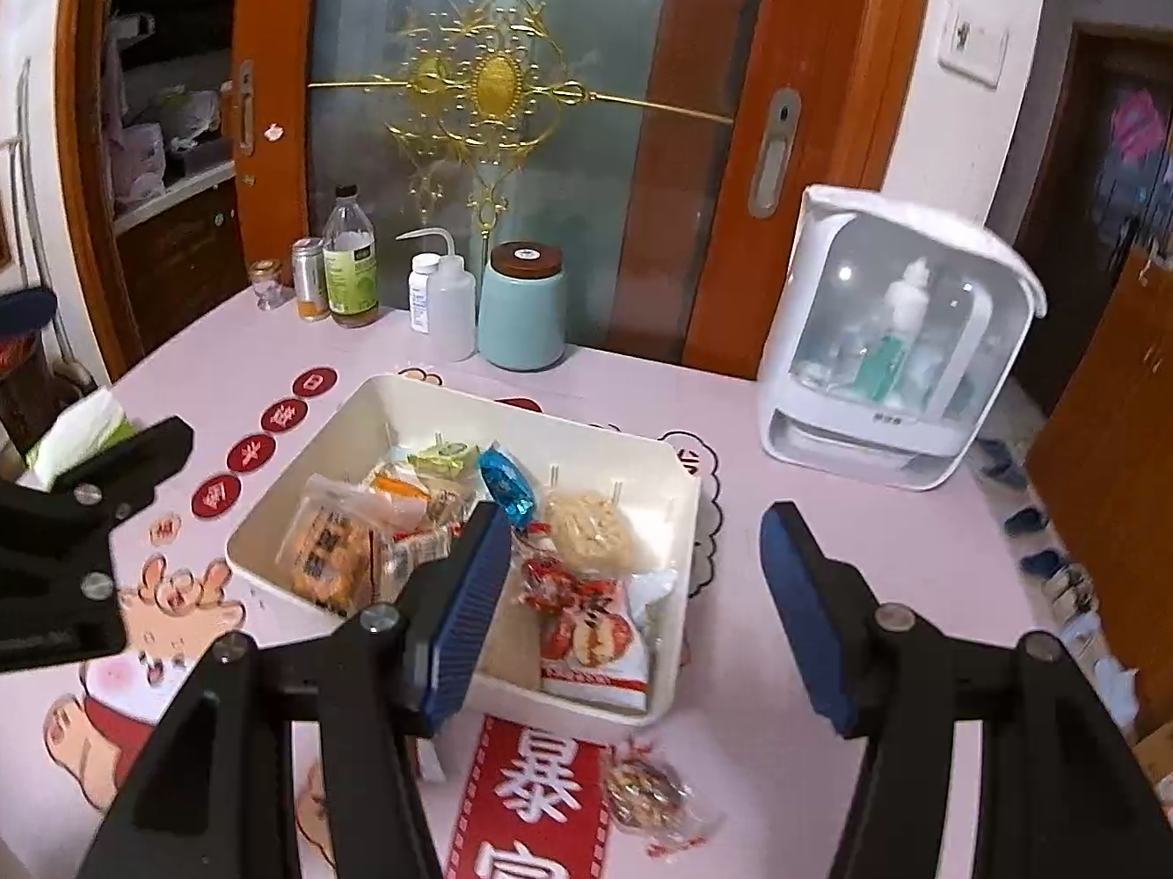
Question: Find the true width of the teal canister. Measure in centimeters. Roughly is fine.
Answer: 10cm.

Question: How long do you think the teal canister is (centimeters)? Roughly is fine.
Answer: 16cm.

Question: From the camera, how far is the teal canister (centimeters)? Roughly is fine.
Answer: 59cm.

